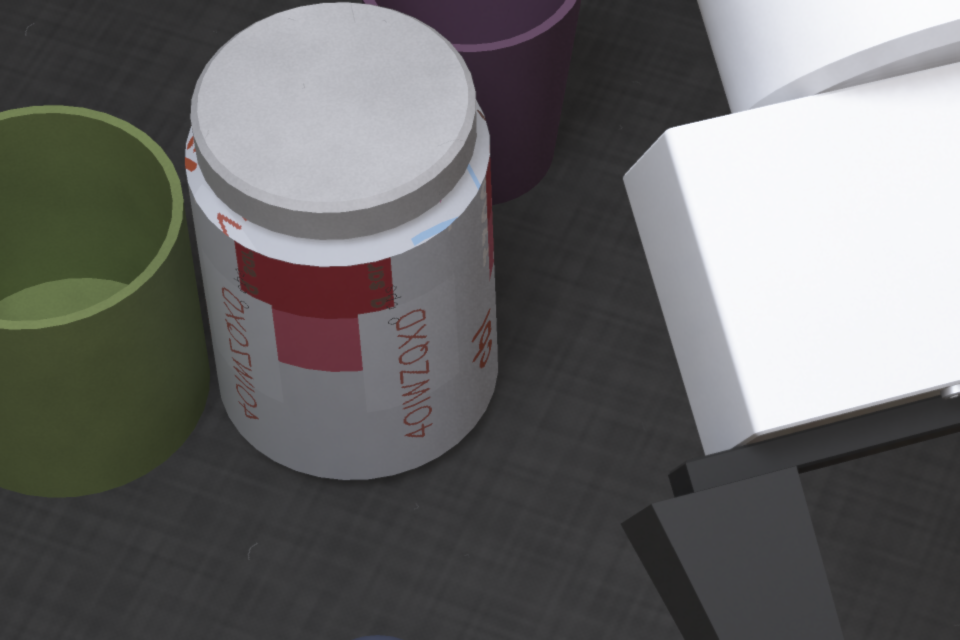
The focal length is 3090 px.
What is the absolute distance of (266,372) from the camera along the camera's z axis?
0.870m

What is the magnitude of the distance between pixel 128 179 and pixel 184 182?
75 mm

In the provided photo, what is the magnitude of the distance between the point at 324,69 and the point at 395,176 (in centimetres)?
4.4

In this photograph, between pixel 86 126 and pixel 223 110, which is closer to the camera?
pixel 223 110

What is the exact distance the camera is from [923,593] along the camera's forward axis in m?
0.877

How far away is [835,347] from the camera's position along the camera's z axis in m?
0.511

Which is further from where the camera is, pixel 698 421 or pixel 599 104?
pixel 599 104

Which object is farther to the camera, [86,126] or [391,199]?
[86,126]

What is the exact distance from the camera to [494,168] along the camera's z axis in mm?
955

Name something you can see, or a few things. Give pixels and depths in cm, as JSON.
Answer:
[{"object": "jar", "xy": [345, 239], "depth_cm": 82.3}]

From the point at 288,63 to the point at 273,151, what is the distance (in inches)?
1.27

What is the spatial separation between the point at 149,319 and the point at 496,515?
11.7 centimetres

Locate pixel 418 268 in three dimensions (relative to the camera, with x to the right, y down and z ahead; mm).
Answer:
(-17, -14, 835)

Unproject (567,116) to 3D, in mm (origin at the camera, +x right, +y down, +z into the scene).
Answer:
(28, -66, 995)

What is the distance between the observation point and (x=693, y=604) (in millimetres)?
507

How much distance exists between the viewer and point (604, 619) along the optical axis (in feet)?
2.868

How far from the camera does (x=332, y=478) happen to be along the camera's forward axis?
90.0 cm

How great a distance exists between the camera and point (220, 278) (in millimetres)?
853
